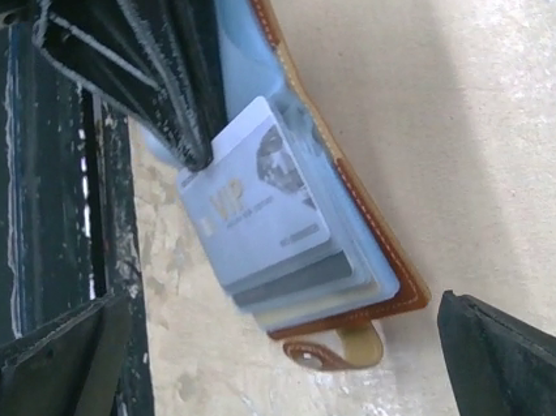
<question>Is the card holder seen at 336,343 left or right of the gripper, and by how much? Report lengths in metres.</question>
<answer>right: 0.018</answer>
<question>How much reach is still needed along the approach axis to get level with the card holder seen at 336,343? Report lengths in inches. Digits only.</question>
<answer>0.7</answer>
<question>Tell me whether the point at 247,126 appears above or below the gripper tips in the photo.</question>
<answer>above</answer>
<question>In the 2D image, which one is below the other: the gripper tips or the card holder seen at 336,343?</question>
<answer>the card holder seen at 336,343</answer>
